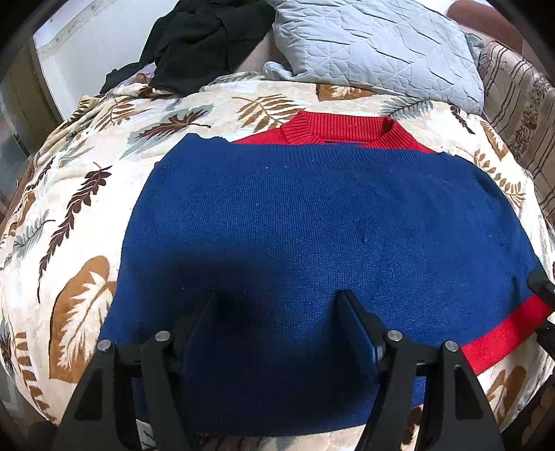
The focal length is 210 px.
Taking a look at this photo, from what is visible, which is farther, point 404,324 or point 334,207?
point 334,207

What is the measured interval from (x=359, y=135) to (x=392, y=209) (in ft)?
0.42

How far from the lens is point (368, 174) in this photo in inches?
6.53

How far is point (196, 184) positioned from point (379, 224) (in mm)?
141

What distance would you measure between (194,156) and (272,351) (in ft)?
0.57

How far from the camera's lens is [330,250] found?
0.410ft

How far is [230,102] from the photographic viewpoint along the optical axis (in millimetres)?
295

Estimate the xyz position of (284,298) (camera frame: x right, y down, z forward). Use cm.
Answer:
(0.4, 3.3, 11.3)

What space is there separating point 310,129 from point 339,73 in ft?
0.63

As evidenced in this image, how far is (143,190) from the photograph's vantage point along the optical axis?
0.506ft

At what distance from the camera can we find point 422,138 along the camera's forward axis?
0.24m

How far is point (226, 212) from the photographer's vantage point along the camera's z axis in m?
0.14

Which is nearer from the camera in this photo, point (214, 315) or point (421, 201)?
point (214, 315)

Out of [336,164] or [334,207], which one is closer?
[334,207]

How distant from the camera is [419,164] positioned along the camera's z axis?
0.605 ft

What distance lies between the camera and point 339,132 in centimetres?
22.0

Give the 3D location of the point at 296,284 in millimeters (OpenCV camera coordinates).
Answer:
(11, 25, 116)
